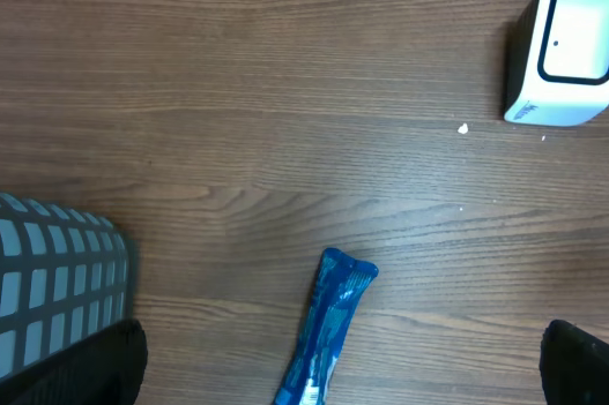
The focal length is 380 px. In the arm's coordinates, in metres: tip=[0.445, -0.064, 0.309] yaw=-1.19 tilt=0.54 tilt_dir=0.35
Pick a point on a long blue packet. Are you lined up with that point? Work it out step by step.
Long blue packet: at (348, 275)
Where the gripper would land: (333, 267)
Offset right in the image ≈ 0.015 m
Offset up in the image ≈ -0.007 m
Image right, in the arm's axes = (cos(yaw), sin(yaw)) = (cos(-1.19), sin(-1.19)) = (0.372, -0.928)
Image up, in the arm's axes = (-sin(yaw), cos(yaw)) = (0.928, 0.372)
Move = offset right · image right + offset up · image up = 0.015 · (0.372, -0.928) + (-0.007) · (0.928, 0.372) = (-0.001, -0.017) m
Target = tip + move = (0.445, -0.064) + (-0.001, -0.017) = (0.444, -0.081) m
Length of the move = √((-0.001)² + (-0.017)²) = 0.017 m
Lined up (within 0.02 m)? 0.017 < 0.02, so yes
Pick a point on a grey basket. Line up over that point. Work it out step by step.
Grey basket: at (50, 282)
Where the gripper would land: (333, 267)
Offset right in the image ≈ -0.195 m
Offset up in the image ≈ -0.004 m
Image right, in the arm's axes = (cos(yaw), sin(yaw)) = (cos(-1.19), sin(-1.19)) = (0.372, -0.928)
Image up, in the arm's axes = (-sin(yaw), cos(yaw)) = (0.928, 0.372)
Move = offset right · image right + offset up · image up = -0.195 · (0.372, -0.928) + (-0.004) · (0.928, 0.372) = (-0.076, 0.179) m
Target = tip + move = (0.445, -0.064) + (-0.076, 0.179) = (0.369, 0.115) m
Length of the move = √((-0.076)² + 0.179²) = 0.194 m
Already lined up (within 0.02 m)? 0.194 ≥ 0.02, so no
